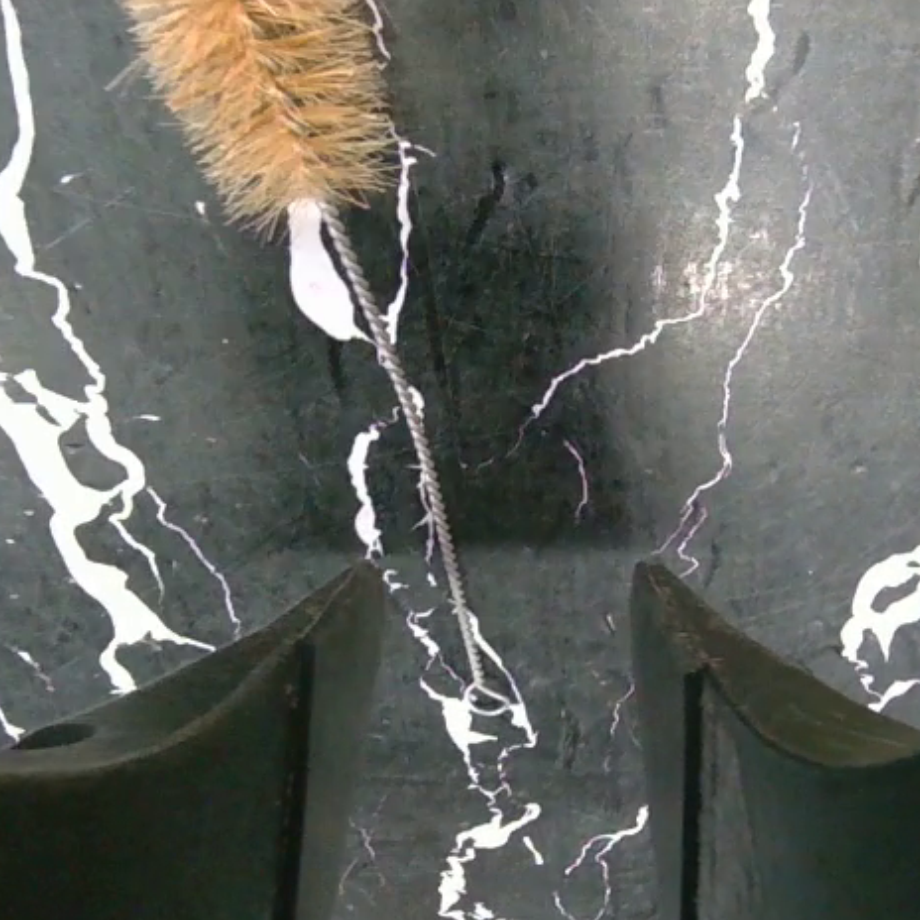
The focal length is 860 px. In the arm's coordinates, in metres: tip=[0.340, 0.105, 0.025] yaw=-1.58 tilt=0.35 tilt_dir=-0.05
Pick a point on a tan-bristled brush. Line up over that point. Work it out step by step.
Tan-bristled brush: at (262, 60)
Going straight down, the gripper lands at: (502, 540)
Error right in the picture ≈ -0.026 m
Error up in the picture ≈ 0.082 m
Picture right, in the arm's axes = (cos(yaw), sin(yaw)) = (cos(-1.58), sin(-1.58)) = (-0.009, -1.000)
Picture up, in the arm's axes = (-sin(yaw), cos(yaw)) = (1.000, -0.009)
Move = error right × picture right + error up × picture up = -0.026 × (-0.009, -1.000) + 0.082 × (1.000, -0.009) = (0.082, 0.025) m
Target = tip + move = (0.340, 0.105) + (0.082, 0.025) = (0.422, 0.130) m
Distance to move = √(0.082² + 0.025²) = 0.086 m
Lined up already (within 0.02 m)? 0.086 ≥ 0.02, so no
